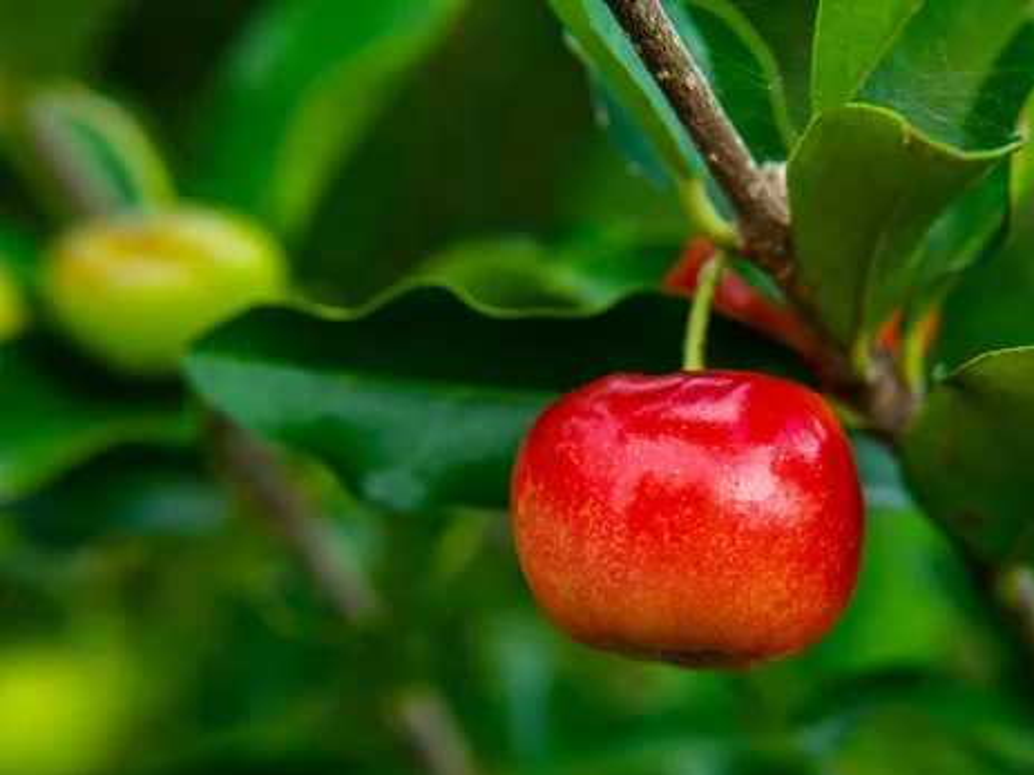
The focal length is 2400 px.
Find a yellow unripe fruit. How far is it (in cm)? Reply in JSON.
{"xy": [157, 282], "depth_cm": 20.4}
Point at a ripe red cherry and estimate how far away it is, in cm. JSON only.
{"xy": [691, 519], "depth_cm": 13.4}
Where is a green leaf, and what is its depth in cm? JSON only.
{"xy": [436, 385], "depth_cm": 15.9}
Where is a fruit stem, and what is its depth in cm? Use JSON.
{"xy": [702, 313], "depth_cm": 14.6}
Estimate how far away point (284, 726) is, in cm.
25.3
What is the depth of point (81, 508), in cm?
22.8
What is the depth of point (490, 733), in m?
0.25
